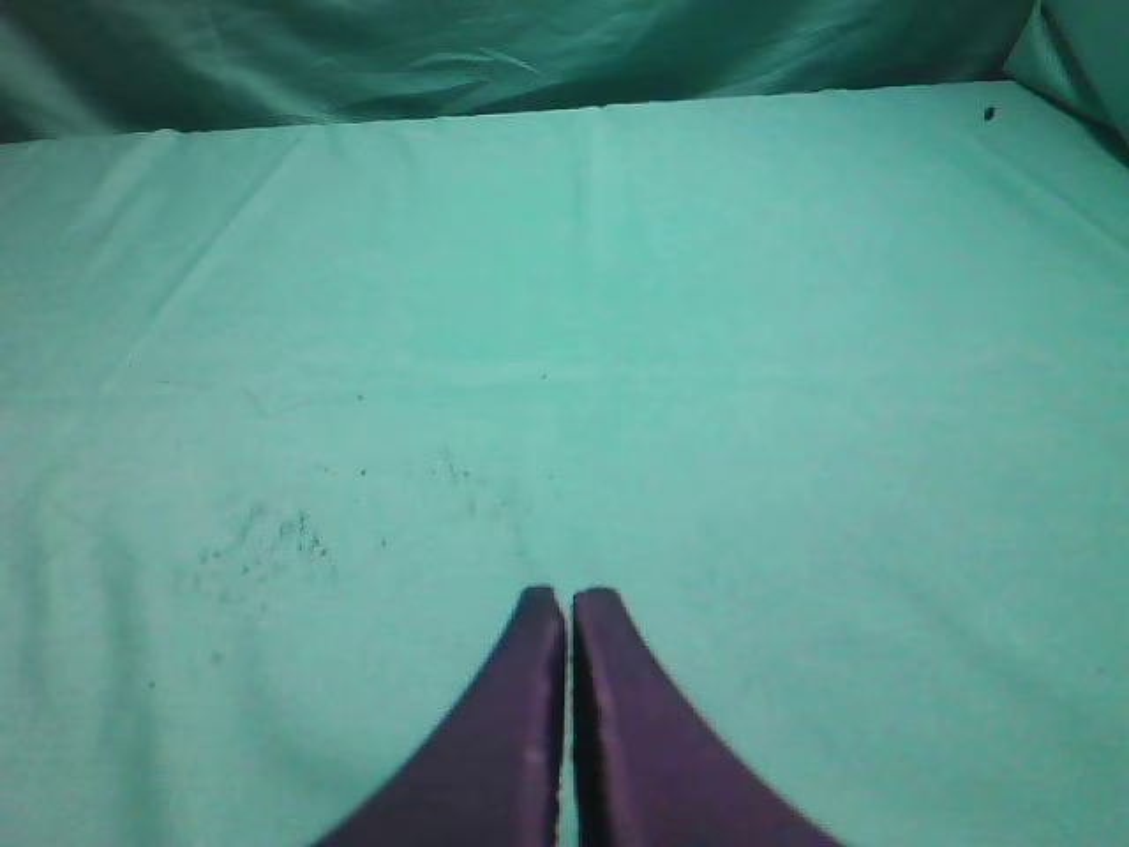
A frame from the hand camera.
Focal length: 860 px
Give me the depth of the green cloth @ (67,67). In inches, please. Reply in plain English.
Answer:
Relative to the camera, the green cloth @ (67,67) sits at a depth of 28.6 inches.
